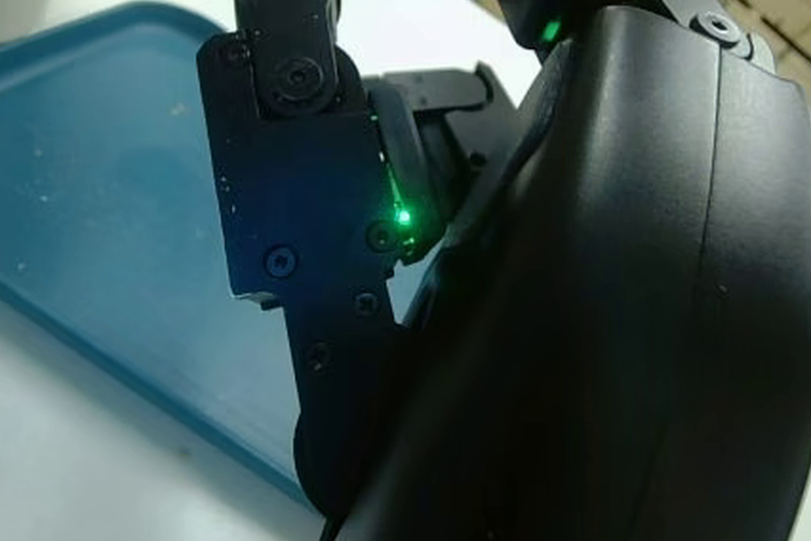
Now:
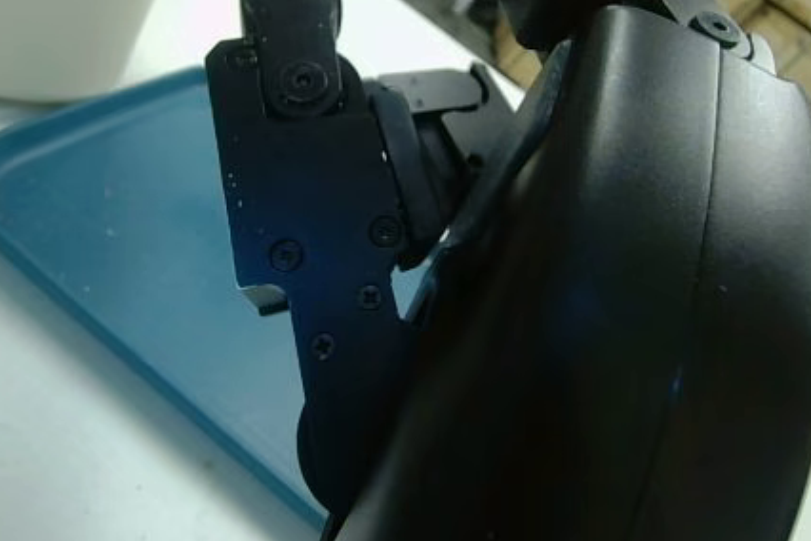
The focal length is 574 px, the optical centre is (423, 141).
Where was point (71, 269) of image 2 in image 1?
out of view
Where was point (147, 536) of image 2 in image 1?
out of view
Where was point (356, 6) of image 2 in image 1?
out of view
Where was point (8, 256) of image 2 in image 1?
out of view
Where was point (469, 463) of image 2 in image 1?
on the gripper
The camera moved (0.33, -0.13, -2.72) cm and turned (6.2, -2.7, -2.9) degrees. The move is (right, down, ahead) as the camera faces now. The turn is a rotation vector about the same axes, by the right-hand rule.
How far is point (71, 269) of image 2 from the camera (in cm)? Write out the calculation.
Same point in image 1: out of view, so can't triangulate
Estimated depth ≈ 18.9 cm
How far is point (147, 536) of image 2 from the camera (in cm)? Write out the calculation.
Same point in image 1: out of view, so can't triangulate
Estimated depth ≈ 15.7 cm
